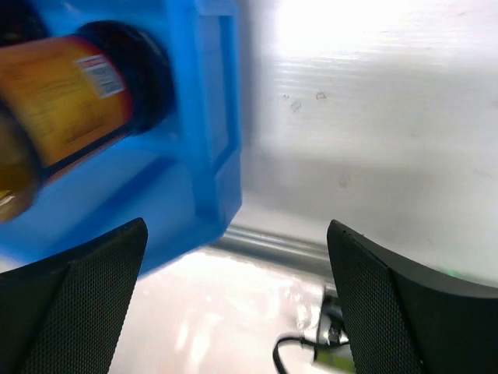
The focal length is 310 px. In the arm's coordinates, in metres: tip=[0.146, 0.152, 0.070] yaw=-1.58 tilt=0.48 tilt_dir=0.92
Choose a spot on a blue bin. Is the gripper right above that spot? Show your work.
Blue bin: pixel (172, 175)
Spot straight below the gripper: (276, 167)
Error right in the image: about -0.064 m
Error up in the image: about -0.009 m
Image right, in the arm's axes = (cos(yaw), sin(yaw)) = (cos(-1.58), sin(-1.58)) = (-0.009, -1.000)
Image up, in the arm's axes = (-sin(yaw), cos(yaw)) = (1.000, -0.009)
Move = error right * image right + error up * image up = -0.064 * (-0.009, -1.000) + (-0.009) * (1.000, -0.009) = (-0.008, 0.064) m
Target = tip + move = (0.146, 0.152) + (-0.008, 0.064) = (0.138, 0.216) m
Length of the move = sqrt((-0.008)^2 + 0.064^2) = 0.064 m
Lined up (within 0.02 m)? 0.064 >= 0.02, so no
